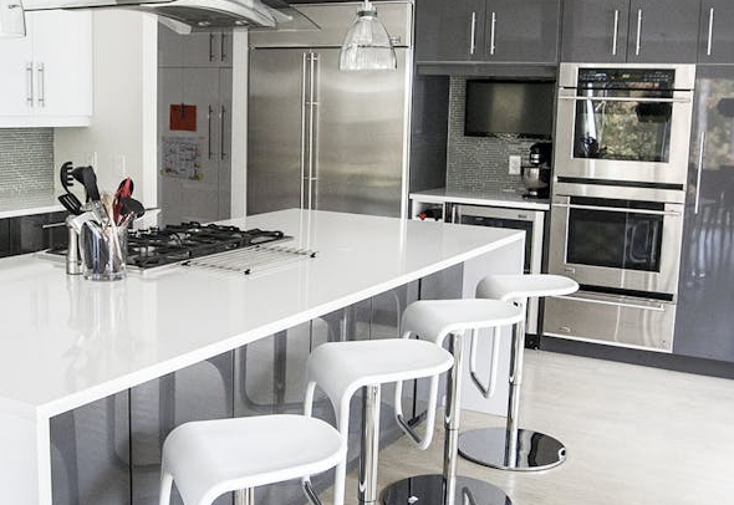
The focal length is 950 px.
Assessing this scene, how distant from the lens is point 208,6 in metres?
3.24

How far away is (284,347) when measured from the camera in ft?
10.5

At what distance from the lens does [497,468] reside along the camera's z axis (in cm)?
394

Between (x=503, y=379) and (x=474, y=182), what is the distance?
6.81 feet

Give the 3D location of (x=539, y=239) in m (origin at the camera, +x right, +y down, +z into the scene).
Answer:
(1.00, -0.07, 5.87)

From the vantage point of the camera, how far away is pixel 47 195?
5.24m

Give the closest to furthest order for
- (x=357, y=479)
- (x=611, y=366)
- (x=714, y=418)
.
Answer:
(x=357, y=479)
(x=714, y=418)
(x=611, y=366)

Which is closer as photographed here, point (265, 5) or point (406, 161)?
point (265, 5)

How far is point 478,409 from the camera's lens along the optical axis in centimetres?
472

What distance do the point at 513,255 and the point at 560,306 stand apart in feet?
4.45

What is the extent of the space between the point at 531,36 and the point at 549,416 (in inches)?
91.9

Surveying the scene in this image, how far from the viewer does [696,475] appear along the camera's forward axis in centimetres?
405

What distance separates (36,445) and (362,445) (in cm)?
133

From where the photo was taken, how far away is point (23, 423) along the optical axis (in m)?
1.69

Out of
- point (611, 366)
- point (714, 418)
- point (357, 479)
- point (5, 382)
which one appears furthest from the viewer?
point (611, 366)

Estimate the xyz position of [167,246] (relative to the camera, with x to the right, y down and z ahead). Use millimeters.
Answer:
(-678, -18, 3158)

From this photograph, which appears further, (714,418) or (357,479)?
(714,418)

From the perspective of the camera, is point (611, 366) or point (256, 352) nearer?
point (256, 352)

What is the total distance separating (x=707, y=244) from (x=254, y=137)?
2863 millimetres

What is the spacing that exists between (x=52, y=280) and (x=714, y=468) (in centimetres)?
288

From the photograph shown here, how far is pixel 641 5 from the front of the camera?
555 cm

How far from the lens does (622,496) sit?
3.76 metres

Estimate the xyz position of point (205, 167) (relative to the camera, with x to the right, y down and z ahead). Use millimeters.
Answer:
(-1162, -604, 6725)
